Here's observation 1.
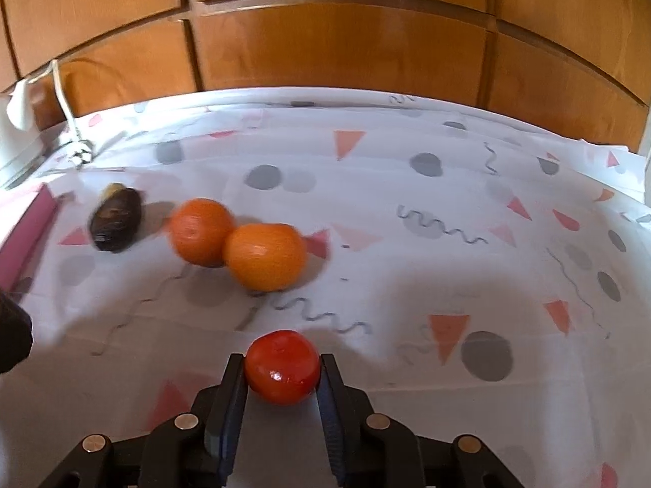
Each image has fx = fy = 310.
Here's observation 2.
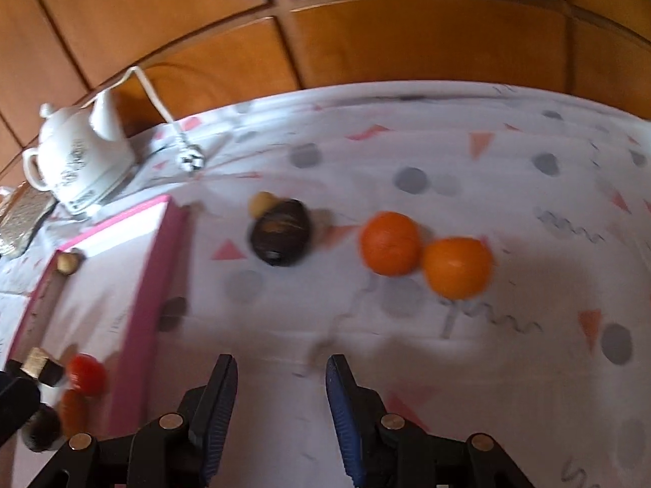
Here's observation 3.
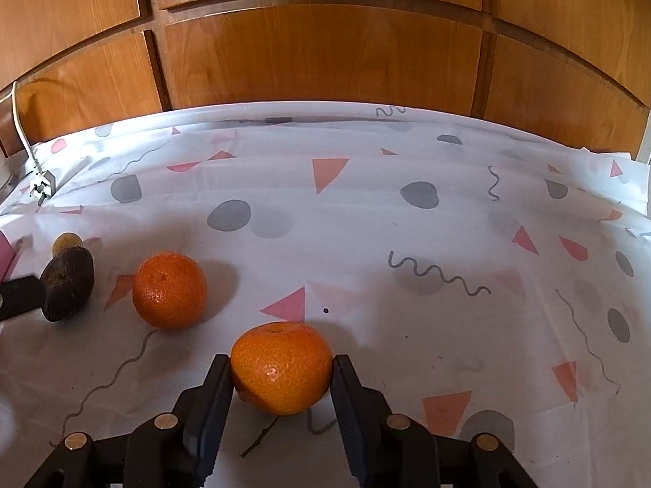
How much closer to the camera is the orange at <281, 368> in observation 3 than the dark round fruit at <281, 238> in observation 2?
3.8 in
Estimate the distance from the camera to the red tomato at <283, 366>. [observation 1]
4.1 in
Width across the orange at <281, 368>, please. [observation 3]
1.5 in
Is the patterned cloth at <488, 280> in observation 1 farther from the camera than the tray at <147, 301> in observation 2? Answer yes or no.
no
